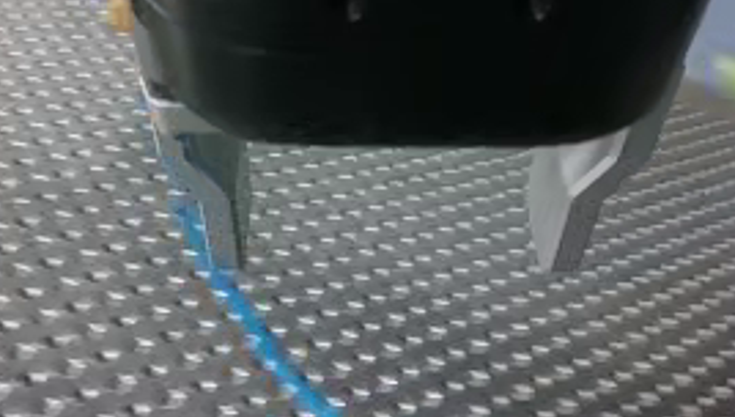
**What's the range from the camera to the surface at (x=179, y=314)? Use a full sentence.**
In this image, the depth of the surface at (x=179, y=314) is roughly 34.9 centimeters.

**Tell me the distance from the viewpoint to the surface at (x=64, y=209). Use a full sentence.**
The camera sees the surface at (x=64, y=209) at a depth of 38.0 centimeters.

**Distance from camera to the surface at (x=689, y=240): does it exceed 30 centimeters?**
Yes

**So how much further back is the surface at (x=360, y=152) than the surface at (x=563, y=390), then? Use a full sentence.**
From the camera, the surface at (x=360, y=152) is more distant than the surface at (x=563, y=390) by 11.2 centimeters.

